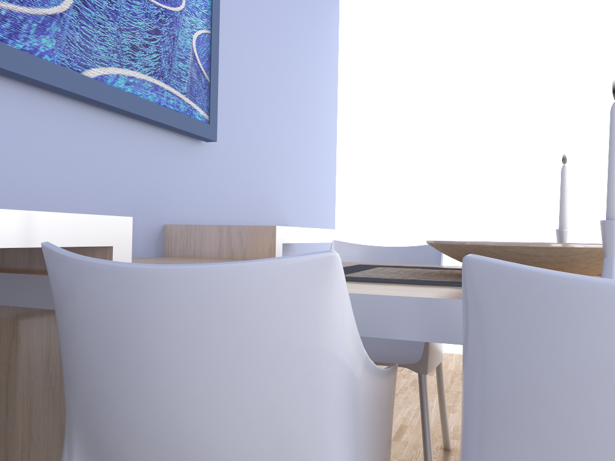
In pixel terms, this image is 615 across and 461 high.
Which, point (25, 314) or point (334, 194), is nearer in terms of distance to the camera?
point (25, 314)

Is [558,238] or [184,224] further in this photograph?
[184,224]

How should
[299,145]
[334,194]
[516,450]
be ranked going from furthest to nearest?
1. [334,194]
2. [299,145]
3. [516,450]

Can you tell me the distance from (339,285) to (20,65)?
1.13m

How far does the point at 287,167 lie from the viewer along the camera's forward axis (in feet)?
10.3

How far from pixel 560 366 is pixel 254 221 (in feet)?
7.57

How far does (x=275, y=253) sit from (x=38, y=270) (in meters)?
0.85

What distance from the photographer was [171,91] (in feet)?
6.31

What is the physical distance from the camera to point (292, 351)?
2.01ft

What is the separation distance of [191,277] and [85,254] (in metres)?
0.60

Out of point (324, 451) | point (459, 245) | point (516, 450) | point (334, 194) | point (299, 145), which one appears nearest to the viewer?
point (516, 450)

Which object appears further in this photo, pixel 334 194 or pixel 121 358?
pixel 334 194

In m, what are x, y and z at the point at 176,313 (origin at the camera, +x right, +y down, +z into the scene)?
(-0.15, 0.10, 0.62)

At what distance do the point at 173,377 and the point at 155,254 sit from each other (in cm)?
139

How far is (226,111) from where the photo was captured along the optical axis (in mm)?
2443

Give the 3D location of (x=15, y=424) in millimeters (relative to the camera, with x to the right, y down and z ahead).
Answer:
(-637, 423, 1161)

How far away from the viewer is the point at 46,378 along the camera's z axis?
1.13 metres

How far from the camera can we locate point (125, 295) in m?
0.63

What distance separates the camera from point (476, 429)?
1.89 feet

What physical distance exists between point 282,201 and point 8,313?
201cm

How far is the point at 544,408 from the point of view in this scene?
1.69 feet

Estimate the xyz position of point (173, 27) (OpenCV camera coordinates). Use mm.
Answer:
(-486, -736, 1927)

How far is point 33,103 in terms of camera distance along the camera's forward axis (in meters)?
1.44
